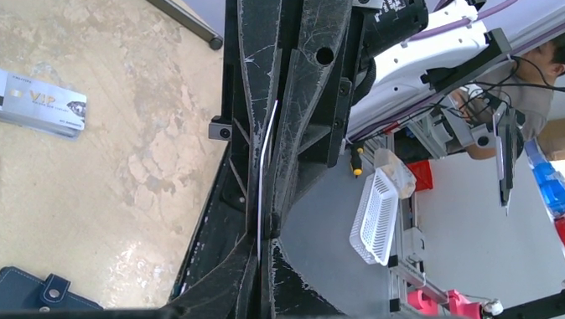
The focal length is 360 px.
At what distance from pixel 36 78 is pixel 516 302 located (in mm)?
2559

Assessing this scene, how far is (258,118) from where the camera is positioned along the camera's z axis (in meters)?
0.14

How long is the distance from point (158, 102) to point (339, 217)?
459mm

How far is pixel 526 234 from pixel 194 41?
8.145ft

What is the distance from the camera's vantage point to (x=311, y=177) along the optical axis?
0.594ft

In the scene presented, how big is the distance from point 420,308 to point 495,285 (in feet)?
5.68

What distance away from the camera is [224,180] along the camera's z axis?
615 mm

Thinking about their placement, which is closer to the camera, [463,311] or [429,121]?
[463,311]

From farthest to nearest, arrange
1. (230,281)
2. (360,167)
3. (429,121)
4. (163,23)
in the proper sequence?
(429,121) > (360,167) > (163,23) > (230,281)

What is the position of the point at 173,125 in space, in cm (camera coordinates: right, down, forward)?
(-17.8, -5.6, 59.2)

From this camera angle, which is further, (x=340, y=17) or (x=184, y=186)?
(x=184, y=186)

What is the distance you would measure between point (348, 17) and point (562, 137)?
3.24 meters

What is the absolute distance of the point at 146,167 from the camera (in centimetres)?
52.0

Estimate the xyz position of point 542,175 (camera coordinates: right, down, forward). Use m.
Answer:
(1.902, 0.117, 2.610)

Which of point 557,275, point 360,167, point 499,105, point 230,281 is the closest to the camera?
point 230,281

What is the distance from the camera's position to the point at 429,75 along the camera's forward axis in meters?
0.48

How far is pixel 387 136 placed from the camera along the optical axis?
3.950 ft

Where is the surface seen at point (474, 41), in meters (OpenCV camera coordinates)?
(0.213, -0.130, 0.403)

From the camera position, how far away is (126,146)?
512mm

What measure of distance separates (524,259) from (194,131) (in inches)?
95.19

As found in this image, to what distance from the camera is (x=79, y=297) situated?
0.38 m

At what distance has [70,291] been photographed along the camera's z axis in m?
0.38

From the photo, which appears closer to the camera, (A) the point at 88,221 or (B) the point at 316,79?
(B) the point at 316,79
